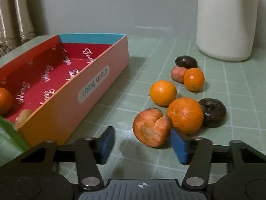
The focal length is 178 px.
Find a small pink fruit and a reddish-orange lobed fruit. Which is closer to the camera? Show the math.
Small pink fruit: at (179, 73), depth ~ 25.6 cm
Reddish-orange lobed fruit: at (151, 128), depth ~ 15.8 cm
Comparison: 15.8 < 25.6
Closer to the camera: reddish-orange lobed fruit
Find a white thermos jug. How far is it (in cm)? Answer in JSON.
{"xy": [228, 0], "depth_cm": 25.7}
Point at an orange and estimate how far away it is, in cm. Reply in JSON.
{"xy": [0, 101], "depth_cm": 19.2}
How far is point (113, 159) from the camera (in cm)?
16.0
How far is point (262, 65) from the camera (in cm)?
30.8
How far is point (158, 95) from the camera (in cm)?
21.1
